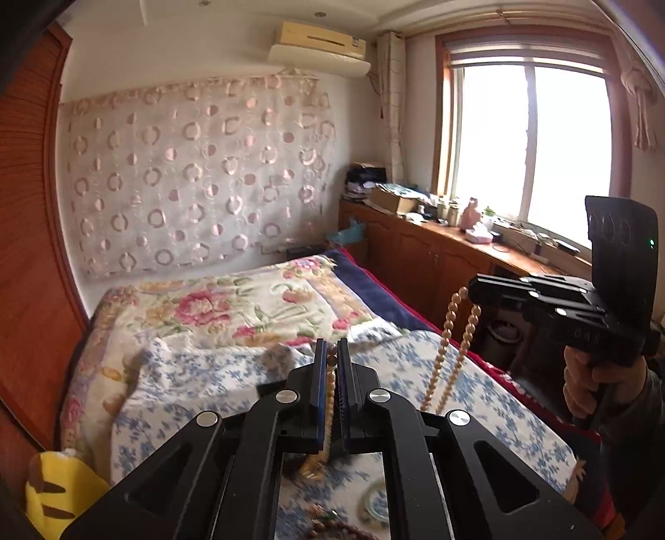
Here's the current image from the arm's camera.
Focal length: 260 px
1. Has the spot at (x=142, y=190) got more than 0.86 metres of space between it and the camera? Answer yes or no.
yes
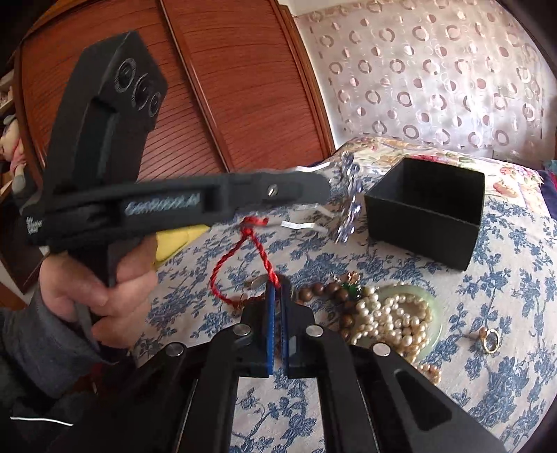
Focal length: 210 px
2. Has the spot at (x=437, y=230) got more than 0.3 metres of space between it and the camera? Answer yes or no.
no
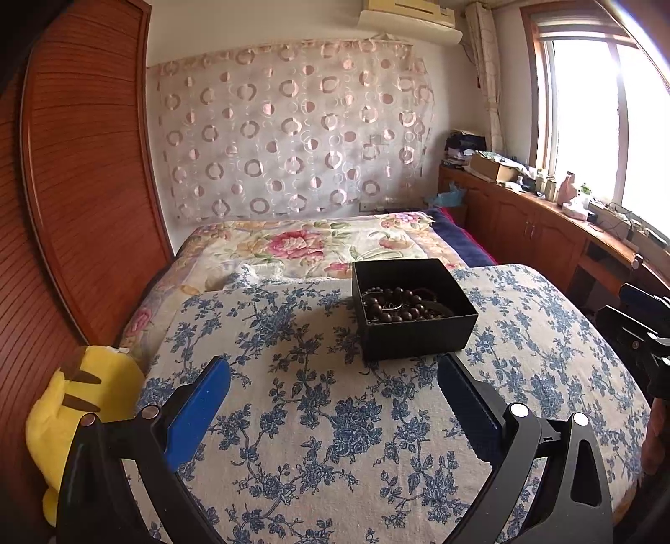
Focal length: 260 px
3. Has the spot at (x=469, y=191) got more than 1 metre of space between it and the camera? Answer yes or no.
yes
